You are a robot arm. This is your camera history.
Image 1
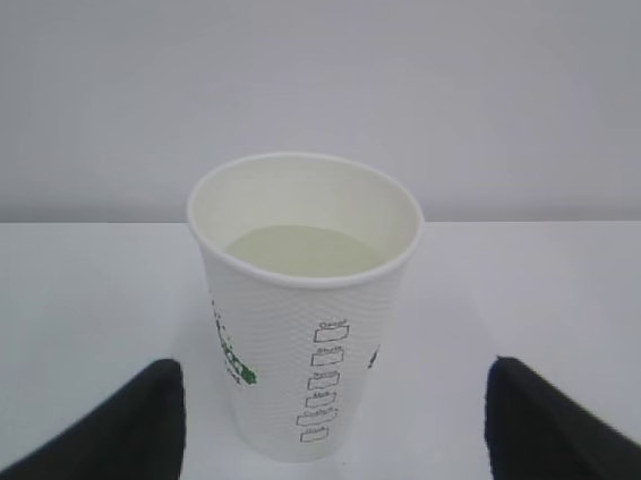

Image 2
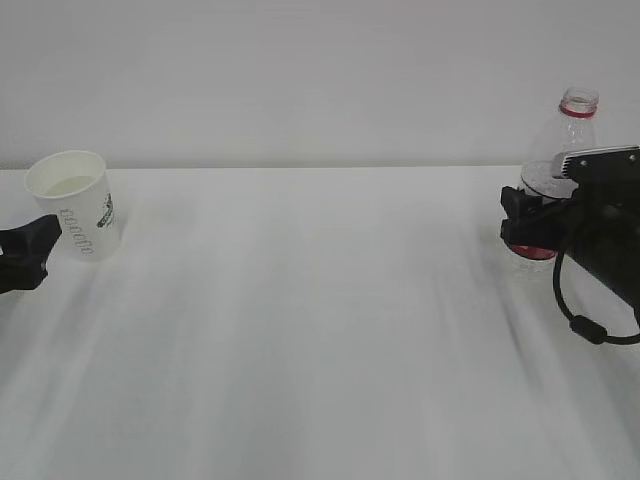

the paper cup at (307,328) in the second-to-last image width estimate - 2.7 inches.
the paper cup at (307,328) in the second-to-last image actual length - 4.6 inches.
